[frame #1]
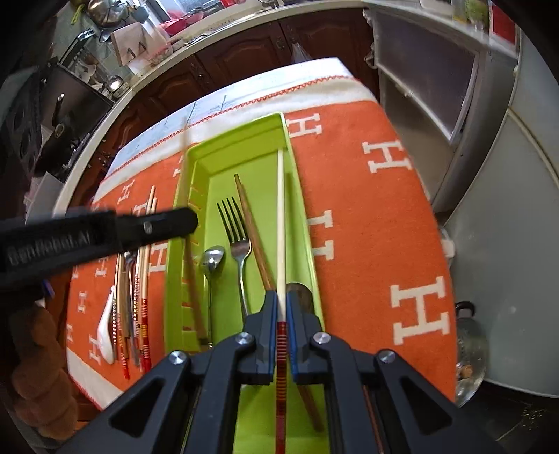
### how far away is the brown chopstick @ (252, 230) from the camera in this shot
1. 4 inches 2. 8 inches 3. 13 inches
2

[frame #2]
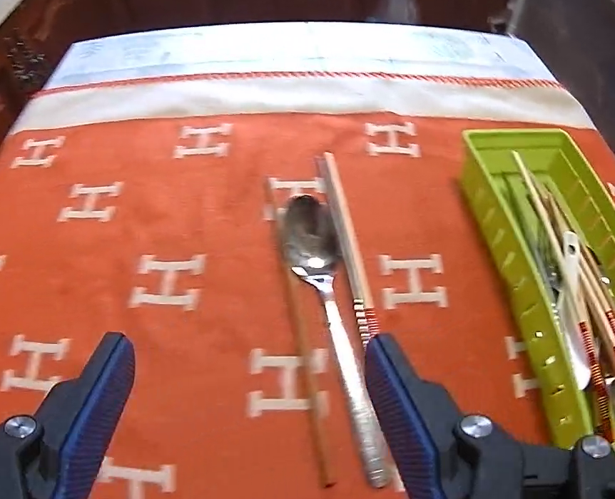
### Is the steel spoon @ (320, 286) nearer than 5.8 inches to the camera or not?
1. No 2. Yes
1

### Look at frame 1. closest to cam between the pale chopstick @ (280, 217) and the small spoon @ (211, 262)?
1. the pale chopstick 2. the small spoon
1

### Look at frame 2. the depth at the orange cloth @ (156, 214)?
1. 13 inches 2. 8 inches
1

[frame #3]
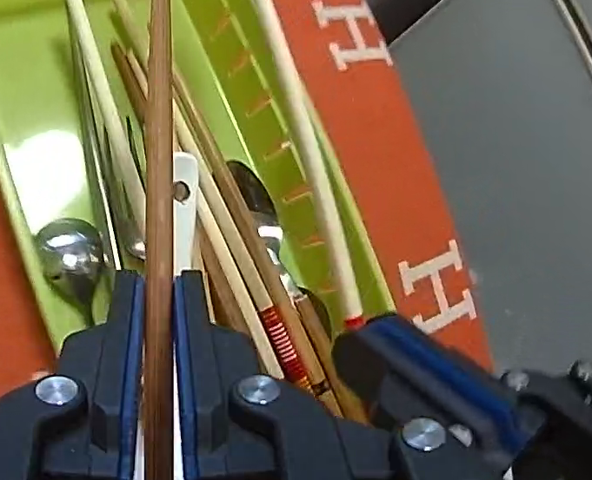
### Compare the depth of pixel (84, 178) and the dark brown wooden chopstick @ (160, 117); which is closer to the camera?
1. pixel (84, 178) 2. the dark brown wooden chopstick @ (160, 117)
2

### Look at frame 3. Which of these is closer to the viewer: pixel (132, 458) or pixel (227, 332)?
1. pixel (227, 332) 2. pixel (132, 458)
2

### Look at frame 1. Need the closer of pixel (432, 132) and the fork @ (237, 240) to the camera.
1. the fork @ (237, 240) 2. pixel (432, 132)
1

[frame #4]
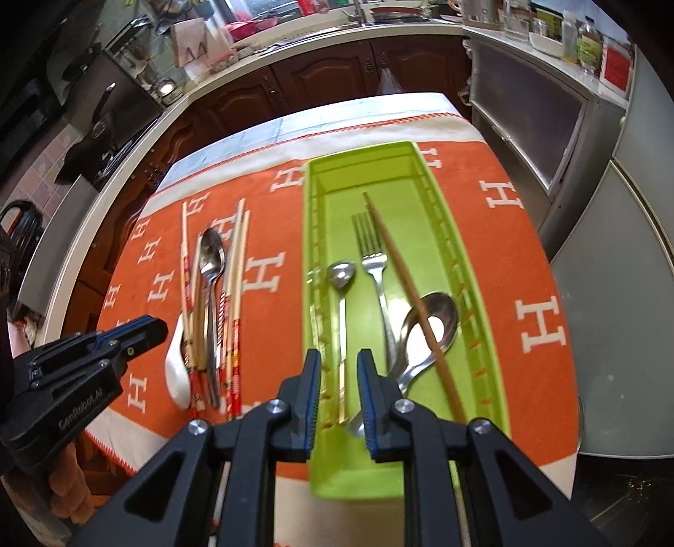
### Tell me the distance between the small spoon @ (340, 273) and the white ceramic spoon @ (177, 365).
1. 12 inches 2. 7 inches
2

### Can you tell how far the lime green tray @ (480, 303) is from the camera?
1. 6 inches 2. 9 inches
1

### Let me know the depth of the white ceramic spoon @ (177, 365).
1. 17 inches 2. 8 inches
2

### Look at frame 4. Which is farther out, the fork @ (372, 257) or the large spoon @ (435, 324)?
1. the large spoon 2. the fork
2

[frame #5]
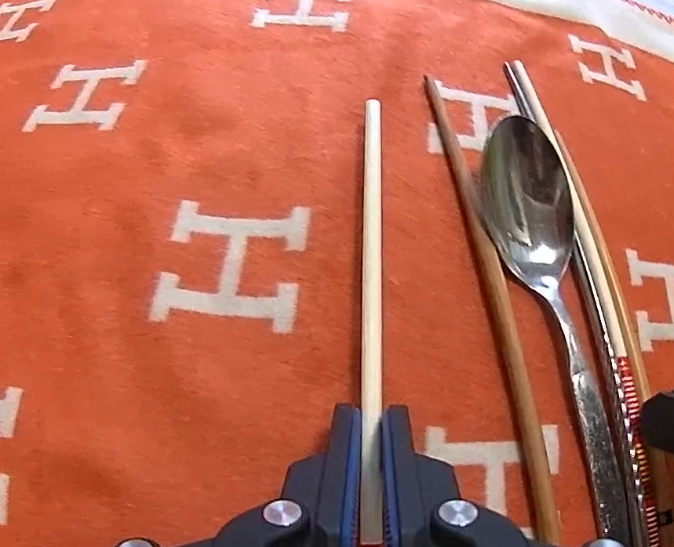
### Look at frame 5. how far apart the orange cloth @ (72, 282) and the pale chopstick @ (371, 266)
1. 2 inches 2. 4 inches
2

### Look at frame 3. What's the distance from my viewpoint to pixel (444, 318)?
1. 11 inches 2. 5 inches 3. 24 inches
1

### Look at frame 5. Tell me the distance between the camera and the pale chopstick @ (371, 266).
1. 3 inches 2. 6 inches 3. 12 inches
2

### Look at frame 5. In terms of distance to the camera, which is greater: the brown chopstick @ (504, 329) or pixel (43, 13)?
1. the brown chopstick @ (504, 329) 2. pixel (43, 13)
2

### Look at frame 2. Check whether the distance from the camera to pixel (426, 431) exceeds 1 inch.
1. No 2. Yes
2

